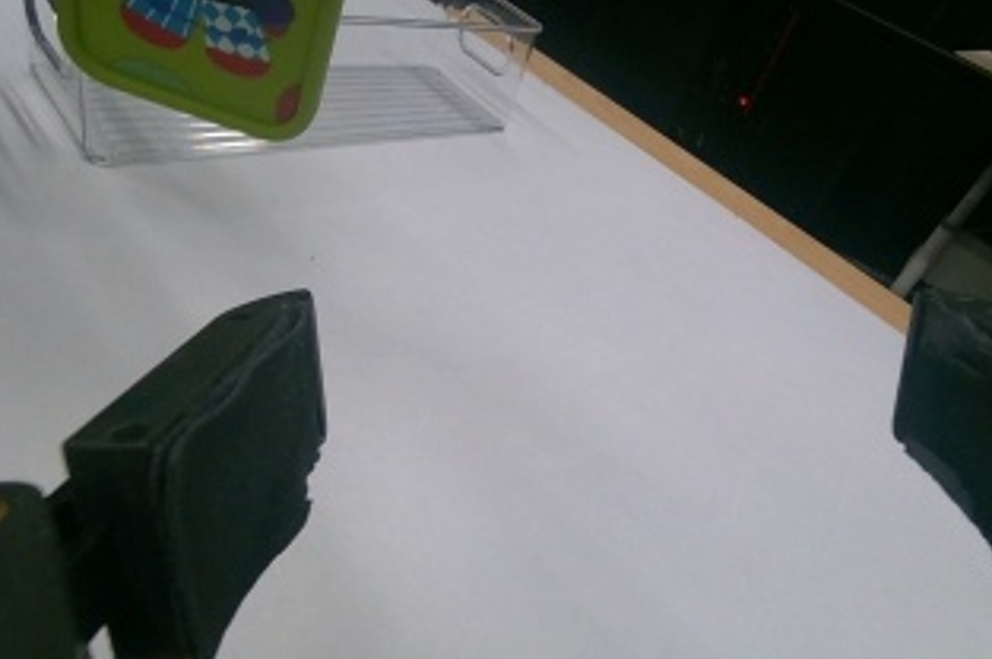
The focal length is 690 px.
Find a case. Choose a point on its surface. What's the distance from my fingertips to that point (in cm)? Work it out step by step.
Where the fingertips would meet: at (604, 318), depth ≈ 11.2 cm
Case: at (204, 7), depth ≈ 19.9 cm
Ahead = object depth − fingertip depth = 19.9 − 11.2 = 8.7 cm
Right of the fingertips ≈ -10.9 cm
Down from the fingertips ≈ -8.5 cm
Distance = √(ahead² + right² + down²) = √(8.7² + (-10.9)² + (-8.5)²) = 16.3 cm
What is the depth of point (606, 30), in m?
1.595
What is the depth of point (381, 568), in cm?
20.3
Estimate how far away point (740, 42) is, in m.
1.966
